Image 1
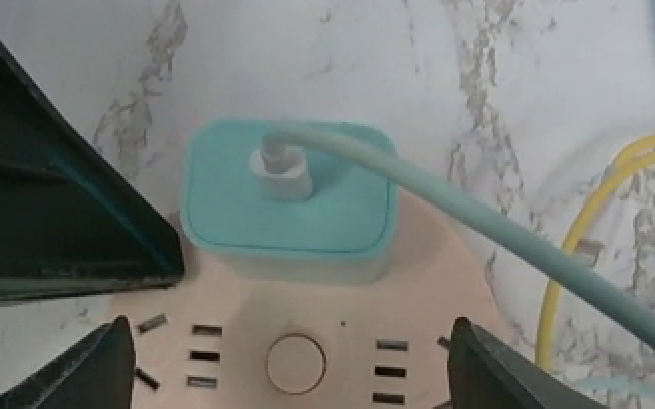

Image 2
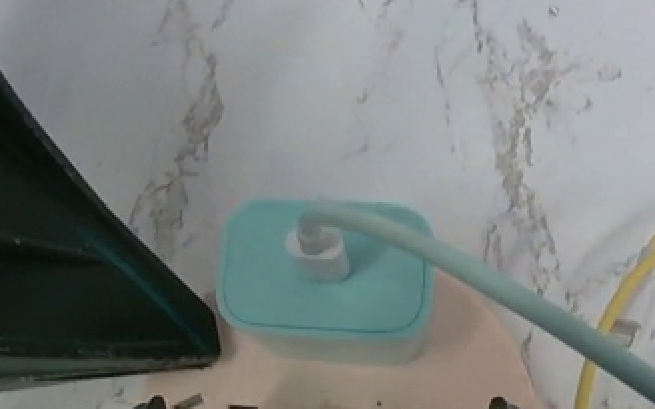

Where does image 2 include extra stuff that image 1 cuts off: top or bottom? top
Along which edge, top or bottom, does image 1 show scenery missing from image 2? bottom
